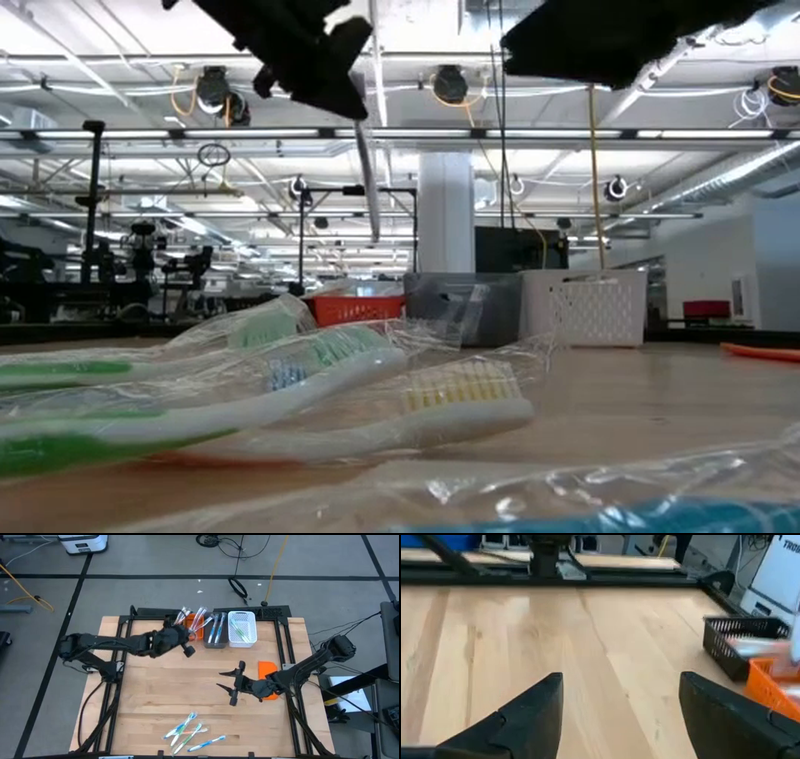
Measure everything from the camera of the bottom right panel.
How far ahead of your fingertips is the orange bin @ (769, 687), counting only the way the gripper faces?
[A] 6.2 cm
[B] 12.0 cm
[C] 23.3 cm
C

In the image from the wrist camera, what shift lines the gripper up on the orange bin @ (769, 687)?
[A] right: 20.8 cm, up: 14.2 cm
[B] left: 20.8 cm, down: 14.2 cm
[C] right: 20.8 cm, down: 14.2 cm
[D] left: 20.8 cm, up: 14.2 cm
C

